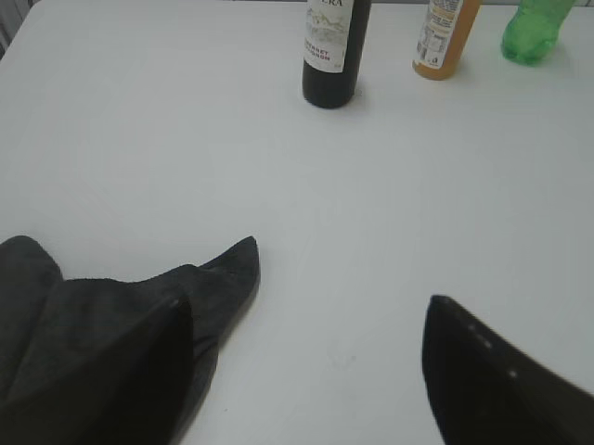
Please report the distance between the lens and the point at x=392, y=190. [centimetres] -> Maybe 40.9 cm.
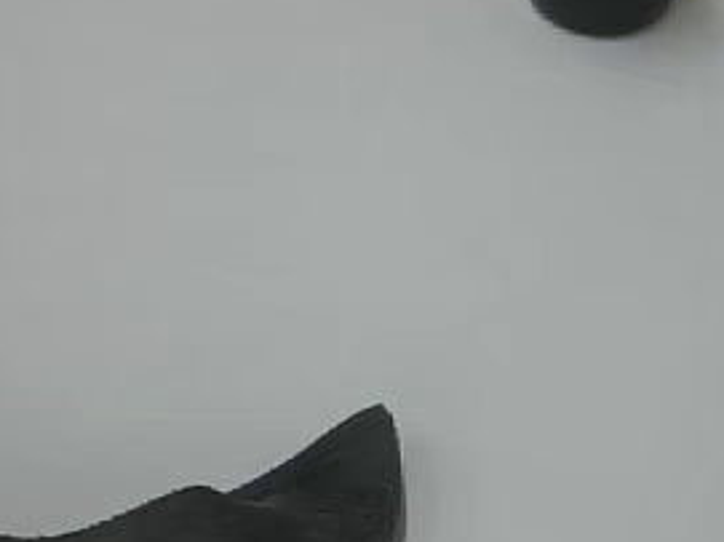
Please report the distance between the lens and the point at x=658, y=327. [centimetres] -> Maybe 38.1 cm.
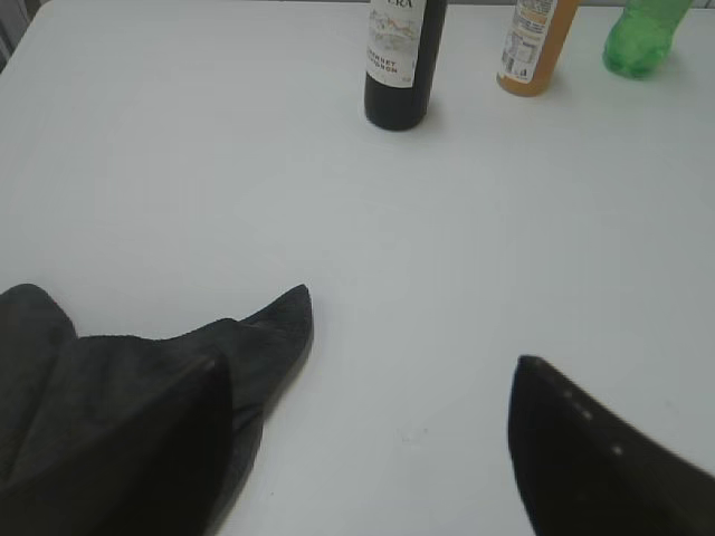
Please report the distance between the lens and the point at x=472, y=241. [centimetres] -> Maybe 40.1 cm.
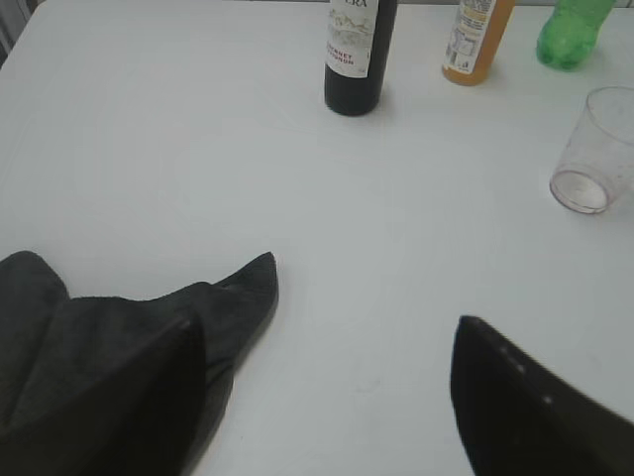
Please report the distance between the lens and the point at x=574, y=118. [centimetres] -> Maybe 51.3 cm.
